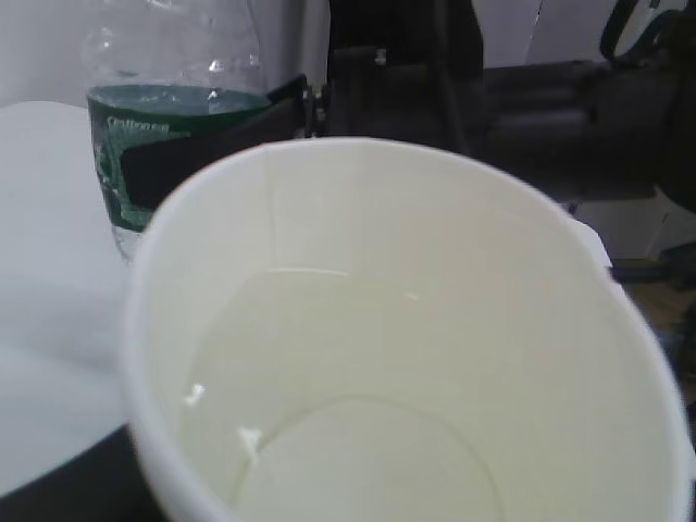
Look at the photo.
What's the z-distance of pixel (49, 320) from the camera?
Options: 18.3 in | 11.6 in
11.6 in
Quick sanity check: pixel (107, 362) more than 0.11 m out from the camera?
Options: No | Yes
Yes
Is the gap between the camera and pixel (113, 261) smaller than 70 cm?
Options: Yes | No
Yes
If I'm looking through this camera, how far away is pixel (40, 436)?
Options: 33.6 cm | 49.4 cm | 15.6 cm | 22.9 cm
22.9 cm
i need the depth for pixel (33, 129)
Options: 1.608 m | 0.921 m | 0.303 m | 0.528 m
0.528 m
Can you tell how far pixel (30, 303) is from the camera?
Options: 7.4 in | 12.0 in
12.0 in
